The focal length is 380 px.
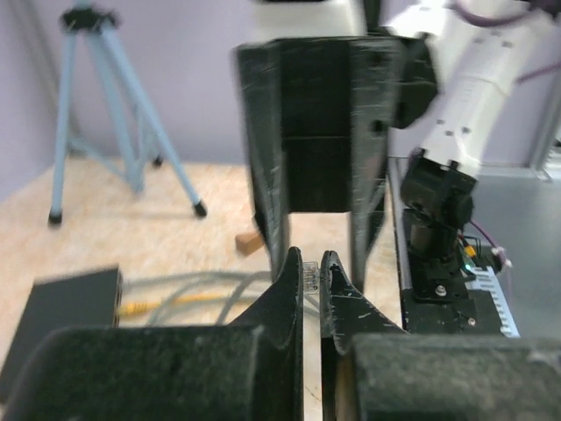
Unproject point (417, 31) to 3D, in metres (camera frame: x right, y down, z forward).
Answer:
(0.116, -0.152, 0.310)

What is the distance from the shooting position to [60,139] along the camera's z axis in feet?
1.96

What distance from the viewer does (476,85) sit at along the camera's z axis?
0.42 m

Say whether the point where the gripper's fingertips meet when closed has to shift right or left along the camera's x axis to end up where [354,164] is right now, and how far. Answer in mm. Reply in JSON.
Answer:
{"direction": "right", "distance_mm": 21}

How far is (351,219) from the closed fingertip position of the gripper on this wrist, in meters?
0.03

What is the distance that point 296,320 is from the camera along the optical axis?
0.270 feet

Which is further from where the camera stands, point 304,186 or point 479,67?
point 479,67

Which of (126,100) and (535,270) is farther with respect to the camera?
(126,100)

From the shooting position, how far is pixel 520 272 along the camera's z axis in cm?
49.4

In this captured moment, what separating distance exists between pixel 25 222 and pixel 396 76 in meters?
0.69

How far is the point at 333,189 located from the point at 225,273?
13.28 inches

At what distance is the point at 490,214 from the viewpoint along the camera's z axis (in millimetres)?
610

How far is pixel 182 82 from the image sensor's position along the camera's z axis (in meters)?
0.80

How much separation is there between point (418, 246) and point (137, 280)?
387mm

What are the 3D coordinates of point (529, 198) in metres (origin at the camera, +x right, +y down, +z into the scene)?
(0.448, -0.021, 0.640)

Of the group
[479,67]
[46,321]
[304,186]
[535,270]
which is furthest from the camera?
[535,270]

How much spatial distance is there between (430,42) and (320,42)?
0.547ft

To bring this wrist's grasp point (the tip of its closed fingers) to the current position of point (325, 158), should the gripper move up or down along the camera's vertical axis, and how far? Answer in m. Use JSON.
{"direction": "up", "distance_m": 0.049}

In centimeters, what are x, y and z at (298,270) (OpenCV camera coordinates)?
(0.6, 1.9, 12.0)

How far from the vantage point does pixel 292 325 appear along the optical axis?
0.08m

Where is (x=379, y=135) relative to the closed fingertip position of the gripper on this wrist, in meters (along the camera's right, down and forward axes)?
(0.034, -0.056, 0.032)

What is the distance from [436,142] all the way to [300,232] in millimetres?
252

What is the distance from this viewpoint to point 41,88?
2.773 feet

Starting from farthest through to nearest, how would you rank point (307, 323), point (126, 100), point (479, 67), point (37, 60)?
point (37, 60) → point (126, 100) → point (479, 67) → point (307, 323)

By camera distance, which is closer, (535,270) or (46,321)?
(46,321)

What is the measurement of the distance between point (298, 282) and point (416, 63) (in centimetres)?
25.4

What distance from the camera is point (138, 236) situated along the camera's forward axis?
62.0 centimetres
